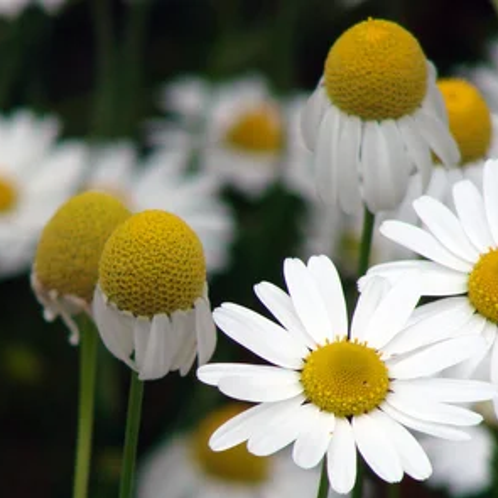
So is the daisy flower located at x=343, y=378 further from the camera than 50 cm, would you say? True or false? False.
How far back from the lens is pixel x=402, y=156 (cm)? 29.6
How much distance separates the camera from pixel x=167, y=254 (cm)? 26.6
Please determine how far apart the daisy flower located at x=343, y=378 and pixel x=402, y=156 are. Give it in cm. 3.9
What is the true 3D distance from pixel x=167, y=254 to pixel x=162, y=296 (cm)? 0.6
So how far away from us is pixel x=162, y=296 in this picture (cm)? 26.8
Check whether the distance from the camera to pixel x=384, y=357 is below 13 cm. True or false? False.
